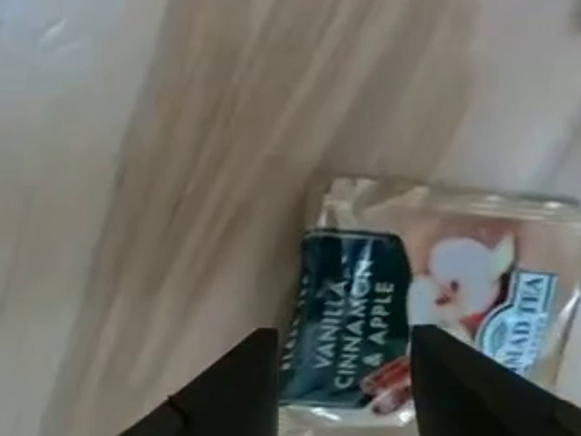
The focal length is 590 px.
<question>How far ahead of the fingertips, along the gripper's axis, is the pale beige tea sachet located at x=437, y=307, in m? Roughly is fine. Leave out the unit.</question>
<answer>0.03</answer>
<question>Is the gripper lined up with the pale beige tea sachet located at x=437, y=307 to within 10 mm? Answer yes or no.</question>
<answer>no</answer>
